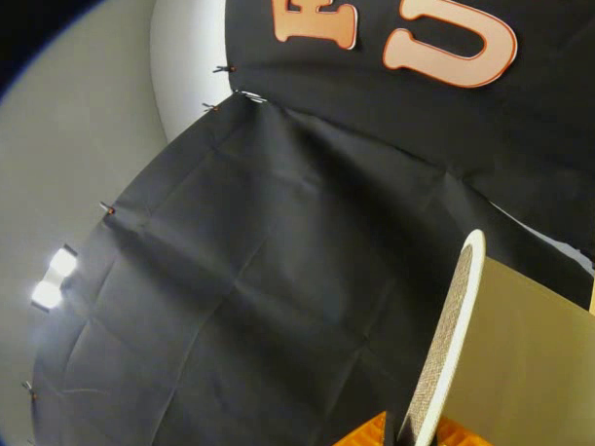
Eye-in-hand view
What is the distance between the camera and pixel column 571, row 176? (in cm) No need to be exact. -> 63 cm
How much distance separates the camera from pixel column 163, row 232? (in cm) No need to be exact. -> 101 cm
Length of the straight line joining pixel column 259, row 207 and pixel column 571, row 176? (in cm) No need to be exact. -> 90 cm
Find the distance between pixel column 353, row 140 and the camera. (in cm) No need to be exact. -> 104 cm
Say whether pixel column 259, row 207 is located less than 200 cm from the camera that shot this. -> yes
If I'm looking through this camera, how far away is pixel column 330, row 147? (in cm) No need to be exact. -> 107 cm
